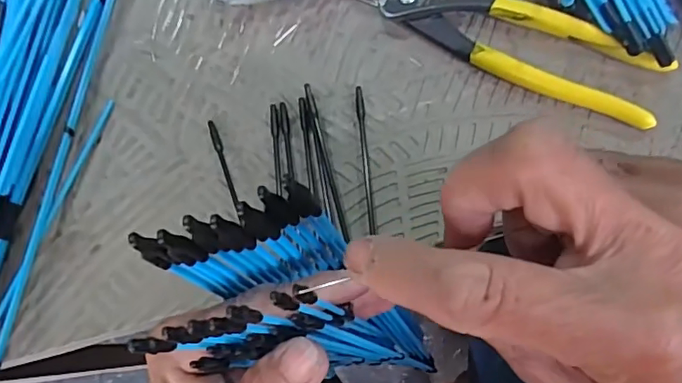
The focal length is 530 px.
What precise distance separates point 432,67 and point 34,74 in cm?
22.2

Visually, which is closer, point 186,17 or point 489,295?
point 489,295

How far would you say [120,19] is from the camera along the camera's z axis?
357mm

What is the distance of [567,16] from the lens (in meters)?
0.28

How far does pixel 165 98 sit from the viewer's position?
0.34m

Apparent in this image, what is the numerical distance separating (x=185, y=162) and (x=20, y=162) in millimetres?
86

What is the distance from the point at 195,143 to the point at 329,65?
0.295 ft

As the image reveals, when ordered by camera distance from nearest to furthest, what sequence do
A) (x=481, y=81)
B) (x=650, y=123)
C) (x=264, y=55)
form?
(x=650, y=123)
(x=481, y=81)
(x=264, y=55)

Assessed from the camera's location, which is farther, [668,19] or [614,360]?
[668,19]

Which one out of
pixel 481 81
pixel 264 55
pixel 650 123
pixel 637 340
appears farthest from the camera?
pixel 264 55

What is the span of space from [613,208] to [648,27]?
206mm

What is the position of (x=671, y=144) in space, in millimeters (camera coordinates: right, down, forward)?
(182, -27, 270)

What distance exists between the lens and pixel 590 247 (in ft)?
0.40

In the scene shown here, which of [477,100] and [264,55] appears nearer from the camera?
[477,100]

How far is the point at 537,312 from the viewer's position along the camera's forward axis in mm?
113

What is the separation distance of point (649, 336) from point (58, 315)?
0.993 ft

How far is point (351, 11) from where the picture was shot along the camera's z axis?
33.1 cm

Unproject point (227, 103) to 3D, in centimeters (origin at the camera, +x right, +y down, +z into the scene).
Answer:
(-6.4, -5.0, 32.9)

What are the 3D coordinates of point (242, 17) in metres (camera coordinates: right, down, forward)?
(-0.057, -0.104, 0.343)

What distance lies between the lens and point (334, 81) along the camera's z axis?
0.32 meters

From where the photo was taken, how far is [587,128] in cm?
28.2

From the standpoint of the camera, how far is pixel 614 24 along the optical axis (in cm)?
27.5
